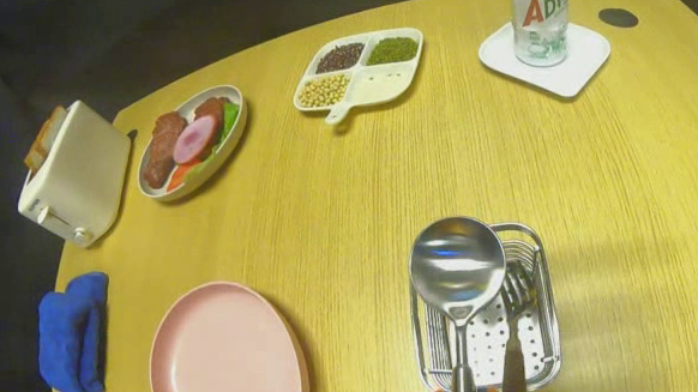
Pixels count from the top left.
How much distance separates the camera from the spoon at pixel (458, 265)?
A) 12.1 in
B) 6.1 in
B
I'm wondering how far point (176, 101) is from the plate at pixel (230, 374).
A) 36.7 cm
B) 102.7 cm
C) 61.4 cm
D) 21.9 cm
C
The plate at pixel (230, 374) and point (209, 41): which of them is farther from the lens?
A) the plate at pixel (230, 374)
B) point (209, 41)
B
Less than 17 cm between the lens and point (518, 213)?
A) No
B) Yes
A
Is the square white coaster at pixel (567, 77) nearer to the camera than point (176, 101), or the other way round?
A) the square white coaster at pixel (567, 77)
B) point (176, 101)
A
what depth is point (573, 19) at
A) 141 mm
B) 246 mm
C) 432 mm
C
